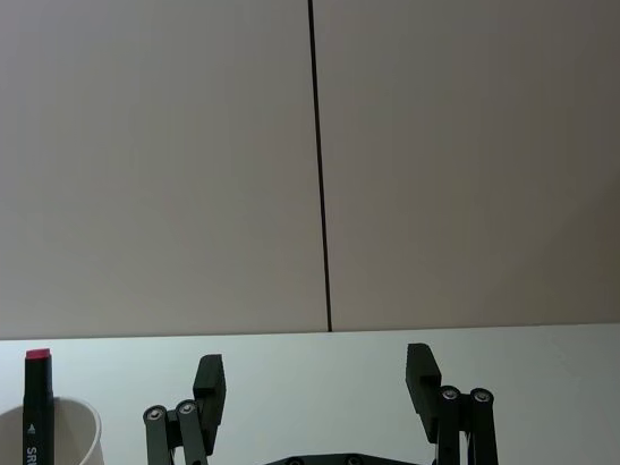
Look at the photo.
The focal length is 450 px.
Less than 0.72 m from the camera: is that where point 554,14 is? Yep.
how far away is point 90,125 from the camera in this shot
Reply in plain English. 0.453 m.
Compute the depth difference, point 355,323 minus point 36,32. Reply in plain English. 0.123 m farther.
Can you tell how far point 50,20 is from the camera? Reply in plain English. Its depth is about 0.413 m.
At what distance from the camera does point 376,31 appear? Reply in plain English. Close to 0.405 m.
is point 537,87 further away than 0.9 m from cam Nope.
